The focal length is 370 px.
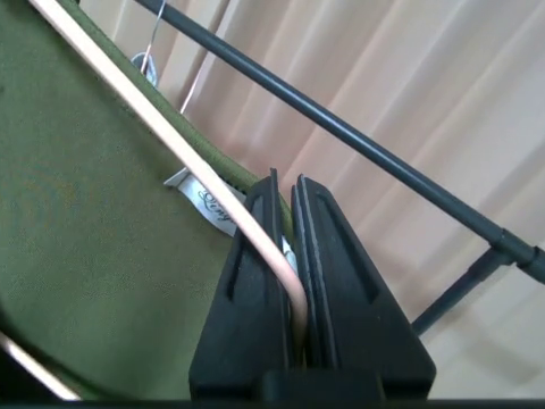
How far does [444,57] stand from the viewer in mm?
589

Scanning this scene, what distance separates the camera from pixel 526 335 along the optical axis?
0.799m

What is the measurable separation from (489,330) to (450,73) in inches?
22.23

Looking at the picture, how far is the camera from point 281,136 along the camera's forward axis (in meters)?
0.736

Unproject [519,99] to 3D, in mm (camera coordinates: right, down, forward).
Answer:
(389, -166, 590)

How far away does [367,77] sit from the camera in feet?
2.082

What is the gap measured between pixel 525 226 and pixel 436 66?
1.119ft

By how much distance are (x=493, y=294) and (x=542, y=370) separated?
0.790ft

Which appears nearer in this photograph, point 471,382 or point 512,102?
point 512,102

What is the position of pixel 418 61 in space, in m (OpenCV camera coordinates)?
(0.236, -0.231, 0.602)

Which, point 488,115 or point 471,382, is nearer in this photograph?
point 488,115

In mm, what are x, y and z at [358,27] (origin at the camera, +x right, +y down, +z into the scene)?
(139, -287, 601)

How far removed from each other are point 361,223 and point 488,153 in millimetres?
264

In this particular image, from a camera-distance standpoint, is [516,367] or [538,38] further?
[516,367]

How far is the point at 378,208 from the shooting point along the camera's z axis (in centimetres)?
75.5

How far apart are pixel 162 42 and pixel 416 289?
0.736 meters

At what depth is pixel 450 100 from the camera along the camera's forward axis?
61.7cm

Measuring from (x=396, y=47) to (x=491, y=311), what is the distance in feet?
1.910

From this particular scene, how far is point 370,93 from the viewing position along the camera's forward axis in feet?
2.121

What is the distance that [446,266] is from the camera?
769 millimetres

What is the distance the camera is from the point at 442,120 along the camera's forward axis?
24.97 inches
